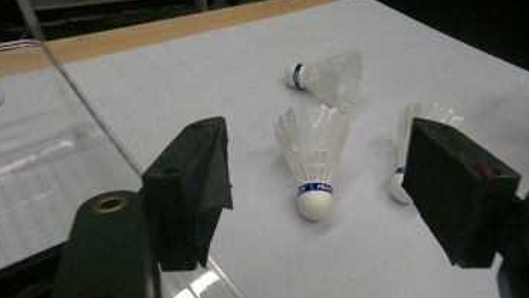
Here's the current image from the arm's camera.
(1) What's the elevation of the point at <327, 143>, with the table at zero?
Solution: 41 millimeters
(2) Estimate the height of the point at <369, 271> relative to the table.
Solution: 0 millimeters
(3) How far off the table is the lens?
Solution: 200 millimeters
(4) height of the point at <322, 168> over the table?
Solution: 31 millimeters
